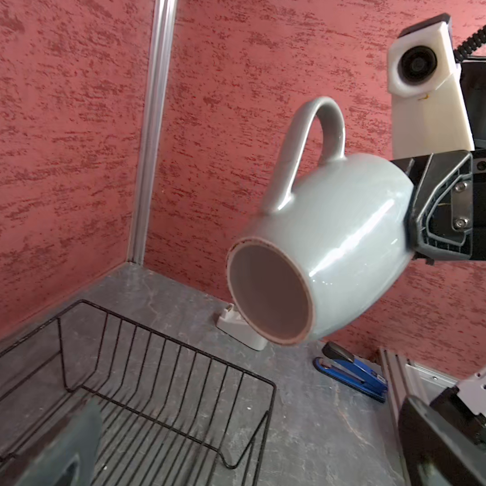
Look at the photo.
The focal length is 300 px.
Question: What translation, sideways and vertical only, points the jaws at the mug at (321,252)?
Answer: right: 3.0 cm / up: 2.8 cm

Question: I need the approach-axis distance from the fingertips to the mug at (321,252).
Answer: 4.7 cm

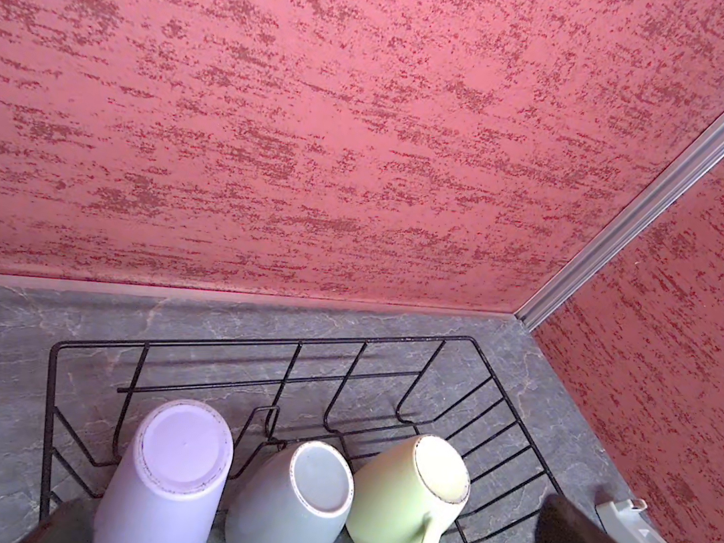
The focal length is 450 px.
Question: I need the approach-axis distance from the fingertips to the lilac tumbler at (154,514).
Answer: 11.0 cm

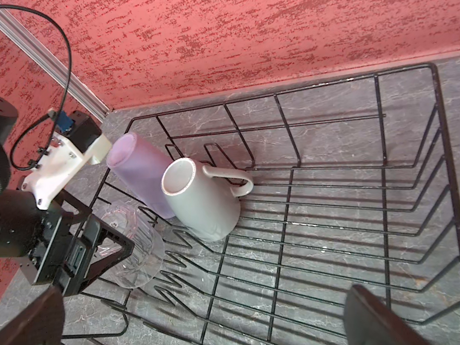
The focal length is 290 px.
Question: I need the approach-axis distance from the fingertips to the lilac tumbler at (137,162).
Answer: 29.0 cm

